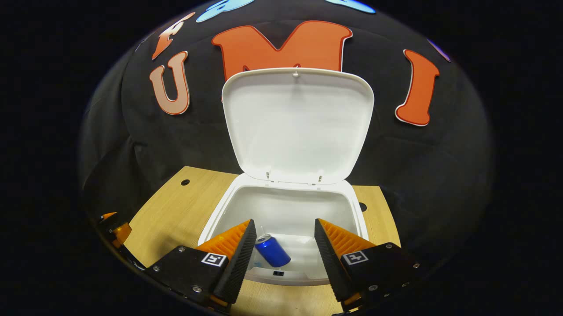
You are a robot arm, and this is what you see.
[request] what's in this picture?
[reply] a gripper with orange and black fingers is reaching toward an open white container with a blue can in it, on a wooden surface in front of a dark backdrop with colorful letters.
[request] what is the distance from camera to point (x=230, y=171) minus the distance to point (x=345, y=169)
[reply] 41 cm, approximately.
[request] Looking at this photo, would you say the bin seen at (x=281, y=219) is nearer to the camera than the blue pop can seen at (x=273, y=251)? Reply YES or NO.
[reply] NO.
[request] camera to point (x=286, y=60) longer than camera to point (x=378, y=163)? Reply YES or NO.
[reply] NO.
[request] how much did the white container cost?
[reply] i can't tell its price from a photo.
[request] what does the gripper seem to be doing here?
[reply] it looks like it's either putting a blue can into an open white container or taking it out.
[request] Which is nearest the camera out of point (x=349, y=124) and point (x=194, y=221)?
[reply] point (x=349, y=124)
